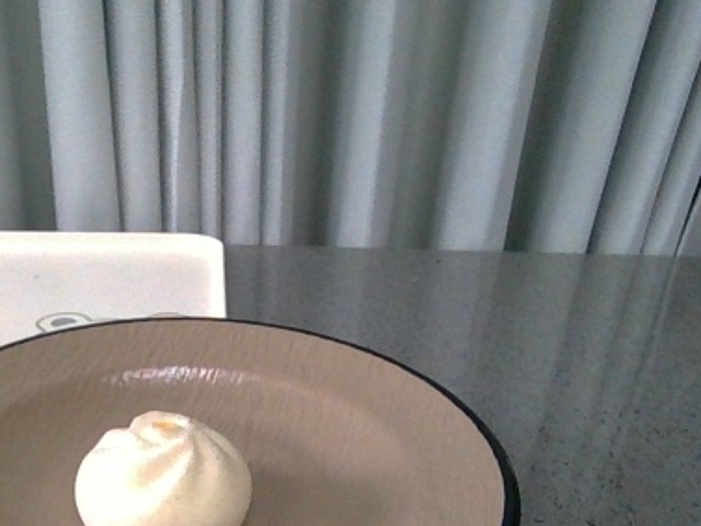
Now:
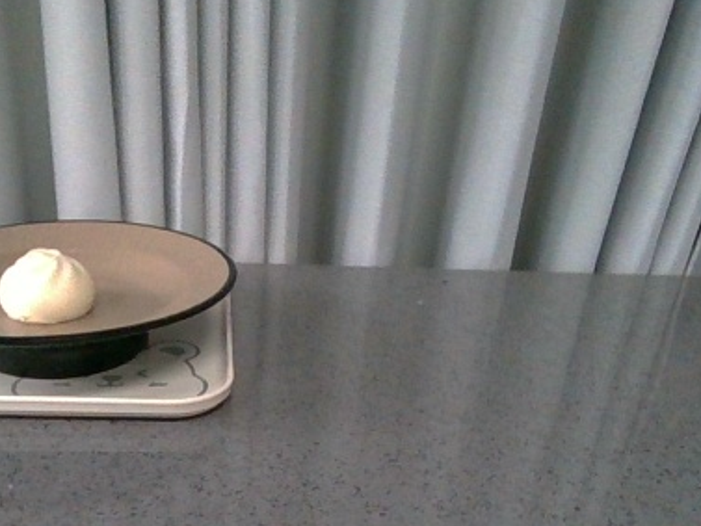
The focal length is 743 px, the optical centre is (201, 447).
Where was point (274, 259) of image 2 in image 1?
[269, 240]
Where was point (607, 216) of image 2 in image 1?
[598, 197]
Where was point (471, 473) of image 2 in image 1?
hidden
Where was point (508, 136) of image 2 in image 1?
[500, 117]
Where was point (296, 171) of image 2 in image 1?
[291, 153]
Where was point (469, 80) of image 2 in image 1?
[461, 62]
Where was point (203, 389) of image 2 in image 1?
hidden
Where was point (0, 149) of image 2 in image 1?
out of view
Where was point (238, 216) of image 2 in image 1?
[234, 198]
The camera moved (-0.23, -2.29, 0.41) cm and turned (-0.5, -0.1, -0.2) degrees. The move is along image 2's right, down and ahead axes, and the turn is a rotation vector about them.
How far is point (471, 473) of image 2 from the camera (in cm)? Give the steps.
Match in image 1: hidden, so can't triangulate
Depth by eye ≈ 36.1 cm
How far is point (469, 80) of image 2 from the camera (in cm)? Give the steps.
Match in image 1: (461, 62)
Lens distortion: small
With the camera's turn undone = (461, 62) rotated by (0.5, 0.1, 0.2) degrees = (465, 54)
Parallax in y = 54 - 80 = -26 px
Pixels from centre = 54 - 447 = -393 px
Depth = (focal length × move down - pixels from centre × move ahead) / parallax = (743 × (-2.29) - (-393) × 0.41) / (-26) = (-1701.47 - (-161.13)) / (-26) = -1540.34 / (-26) = 59.2 cm
